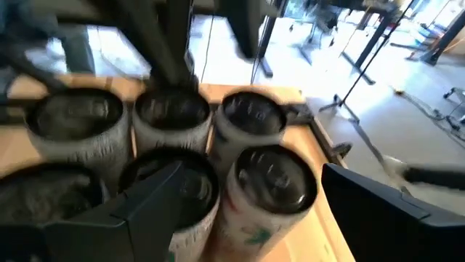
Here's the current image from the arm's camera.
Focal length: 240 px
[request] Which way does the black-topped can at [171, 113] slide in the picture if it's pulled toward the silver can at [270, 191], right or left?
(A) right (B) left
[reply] (A)
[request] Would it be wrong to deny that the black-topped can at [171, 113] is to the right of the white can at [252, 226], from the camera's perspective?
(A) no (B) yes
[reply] (A)
